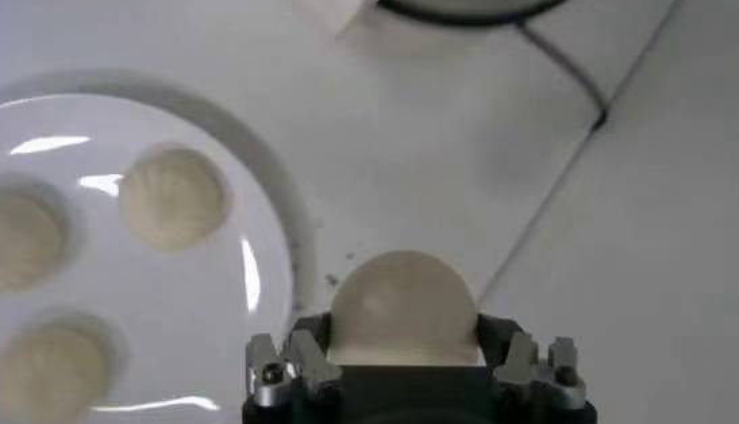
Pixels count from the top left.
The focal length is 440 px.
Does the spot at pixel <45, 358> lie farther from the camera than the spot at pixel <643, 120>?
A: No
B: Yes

A

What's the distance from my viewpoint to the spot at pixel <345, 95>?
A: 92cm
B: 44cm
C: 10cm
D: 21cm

B

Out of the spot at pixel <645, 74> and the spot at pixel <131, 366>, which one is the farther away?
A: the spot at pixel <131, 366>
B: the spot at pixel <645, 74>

B

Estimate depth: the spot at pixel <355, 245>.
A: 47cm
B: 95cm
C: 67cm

A

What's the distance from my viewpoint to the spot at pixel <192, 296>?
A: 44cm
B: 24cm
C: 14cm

A

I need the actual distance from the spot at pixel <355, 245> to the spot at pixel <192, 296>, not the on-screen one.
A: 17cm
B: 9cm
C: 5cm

A

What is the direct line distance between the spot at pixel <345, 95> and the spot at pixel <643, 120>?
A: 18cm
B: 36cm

B

